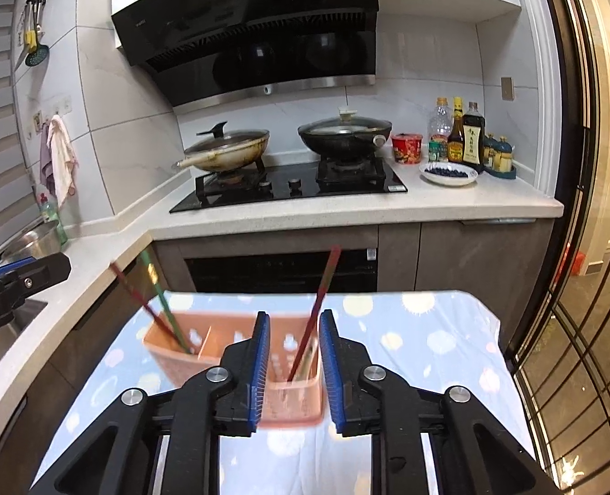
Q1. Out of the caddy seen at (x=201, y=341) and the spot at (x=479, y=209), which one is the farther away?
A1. the spot at (x=479, y=209)

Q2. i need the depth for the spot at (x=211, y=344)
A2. 0.296m

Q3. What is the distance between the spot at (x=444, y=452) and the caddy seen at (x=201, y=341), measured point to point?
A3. 0.311m

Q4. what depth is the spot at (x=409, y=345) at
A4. 0.391m

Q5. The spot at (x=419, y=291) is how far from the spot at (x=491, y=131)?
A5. 0.834m

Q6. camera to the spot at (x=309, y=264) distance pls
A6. 0.808m

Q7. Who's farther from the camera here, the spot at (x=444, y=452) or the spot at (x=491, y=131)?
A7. the spot at (x=491, y=131)

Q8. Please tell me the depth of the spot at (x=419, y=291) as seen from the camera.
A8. 0.821m

